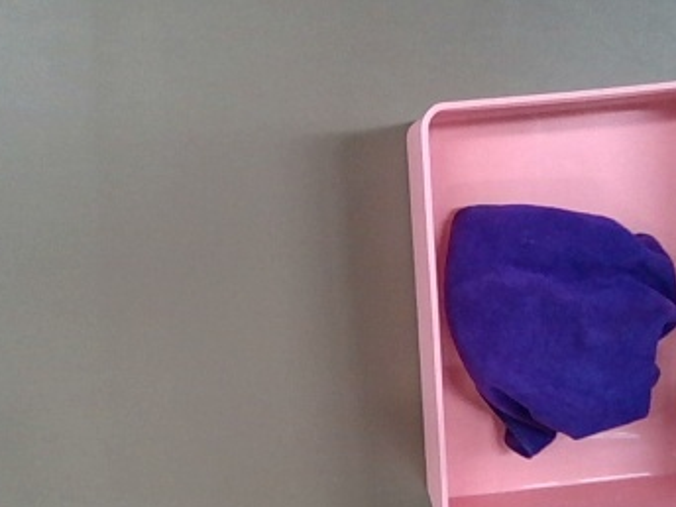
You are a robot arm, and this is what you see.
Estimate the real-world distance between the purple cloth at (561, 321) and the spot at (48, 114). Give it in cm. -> Around 40.3 centimetres
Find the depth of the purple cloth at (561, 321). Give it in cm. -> Around 57.3 centimetres
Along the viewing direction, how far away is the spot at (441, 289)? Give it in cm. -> Around 59.5 centimetres
